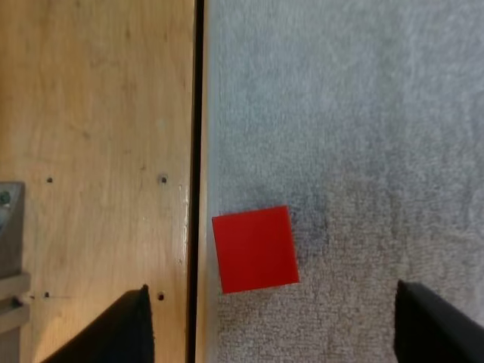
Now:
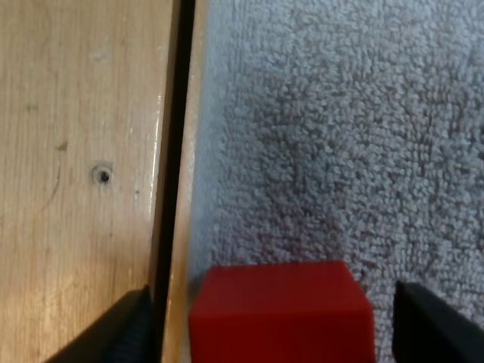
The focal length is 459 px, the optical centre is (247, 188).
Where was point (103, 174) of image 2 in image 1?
[163, 178]
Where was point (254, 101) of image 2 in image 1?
[233, 136]
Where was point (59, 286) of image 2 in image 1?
[144, 238]
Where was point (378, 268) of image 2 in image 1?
[301, 210]
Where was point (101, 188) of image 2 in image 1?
[163, 185]
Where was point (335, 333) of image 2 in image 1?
[273, 217]
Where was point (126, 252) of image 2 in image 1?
[177, 216]
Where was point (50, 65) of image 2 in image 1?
[136, 130]
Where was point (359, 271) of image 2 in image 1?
[292, 212]
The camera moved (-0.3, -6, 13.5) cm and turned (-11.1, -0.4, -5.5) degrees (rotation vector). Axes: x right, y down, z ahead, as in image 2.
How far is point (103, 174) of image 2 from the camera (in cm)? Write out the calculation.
Same point in image 1: (163, 178)
Lens distortion: small
Without the rotation = (163, 178) rotated by (11.1, 0.4, 5.5) degrees = (170, 80)
Shift in y = 80 − 174 = -94 px
Pixels from centre = 80 − 188 = -108 px
Depth = (focal length × move down − pixels from centre × move ahead) ÷ shift = (459 × (-6) − (-108) × 13.5) ÷ (-94) = (-2754 − (-1458)) ÷ (-94) = -1296 ÷ (-94) = 13.8 cm
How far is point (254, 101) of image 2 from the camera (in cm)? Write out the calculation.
Same point in image 1: (233, 136)
Lens distortion: small
Without the rotation = (233, 136) rotated by (11.1, 0.4, 5.5) degrees = (245, 42)
Shift in y = 42 − 101 = -59 px
Pixels from centre = 42 − 188 = -146 px
Depth = (focal length × move down − pixels from centre × move ahead) ÷ shift = (459 × (-6) − (-146) × 13.5) ÷ (-59) = (-2754 − (-1971)) ÷ (-59) = -783 ÷ (-59) = 13.3 cm
